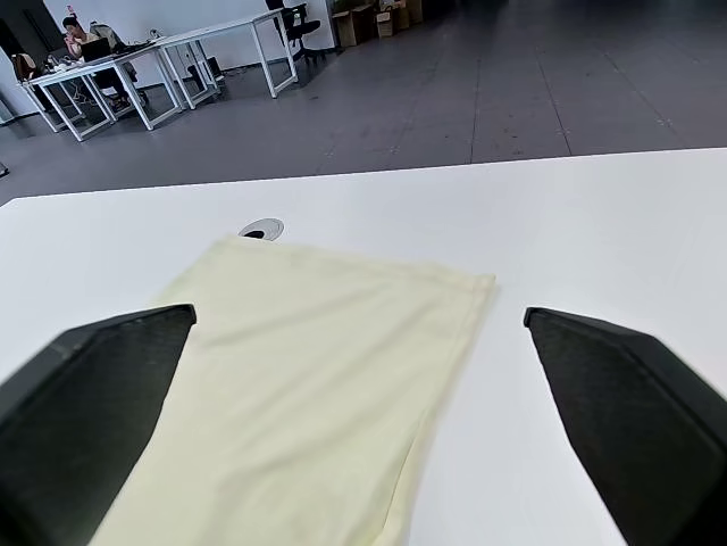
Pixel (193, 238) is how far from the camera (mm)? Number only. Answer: 454
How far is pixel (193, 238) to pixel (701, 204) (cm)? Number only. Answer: 54.5
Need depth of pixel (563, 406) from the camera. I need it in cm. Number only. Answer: 8.4
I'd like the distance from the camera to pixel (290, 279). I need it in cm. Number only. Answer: 35.4
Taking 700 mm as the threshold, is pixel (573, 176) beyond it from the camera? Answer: no
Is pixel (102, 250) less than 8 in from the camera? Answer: no
